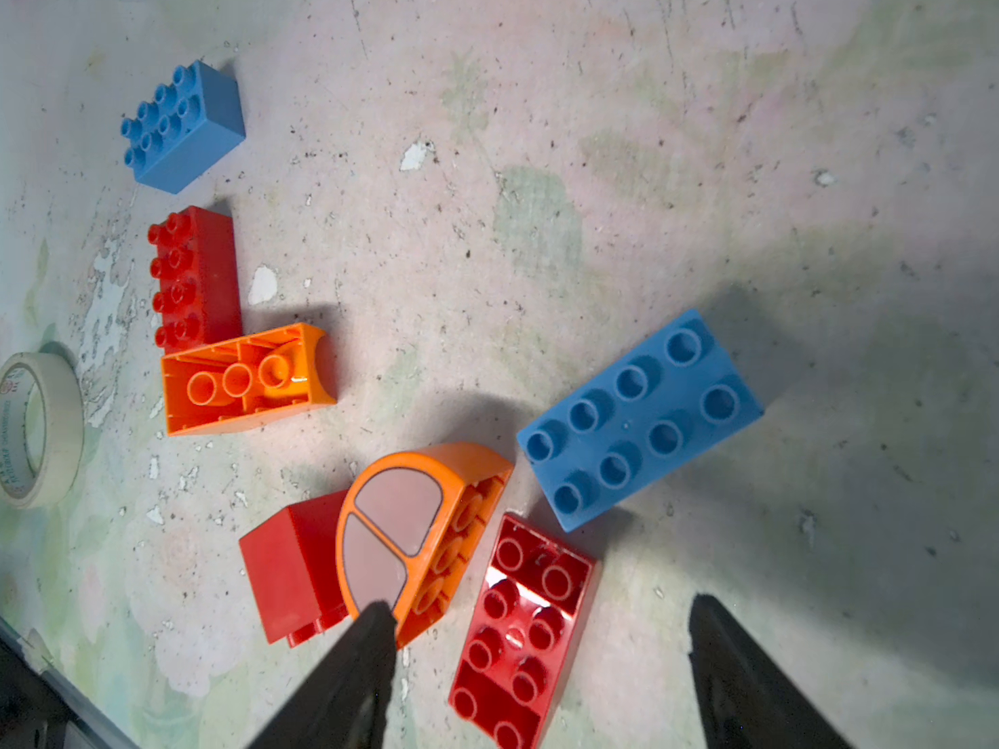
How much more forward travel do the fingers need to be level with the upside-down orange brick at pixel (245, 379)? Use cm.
10.7 centimetres
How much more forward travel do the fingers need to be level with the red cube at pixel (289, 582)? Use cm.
5.1 centimetres
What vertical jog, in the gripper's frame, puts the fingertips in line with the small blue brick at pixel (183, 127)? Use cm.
up: 8.2 centimetres
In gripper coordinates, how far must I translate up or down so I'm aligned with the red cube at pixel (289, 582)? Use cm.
down: 5.5 centimetres
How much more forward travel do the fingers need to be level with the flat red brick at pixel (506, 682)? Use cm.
2.2 centimetres
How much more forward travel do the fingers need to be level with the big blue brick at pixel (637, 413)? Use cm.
4.4 centimetres
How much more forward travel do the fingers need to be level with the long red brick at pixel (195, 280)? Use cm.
14.5 centimetres
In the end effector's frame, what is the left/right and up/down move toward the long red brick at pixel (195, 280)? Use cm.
left: 16.1 centimetres / up: 2.2 centimetres
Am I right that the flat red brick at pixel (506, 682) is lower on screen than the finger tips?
yes
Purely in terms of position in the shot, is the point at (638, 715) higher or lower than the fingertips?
lower
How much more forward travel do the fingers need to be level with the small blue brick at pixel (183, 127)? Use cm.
18.5 centimetres
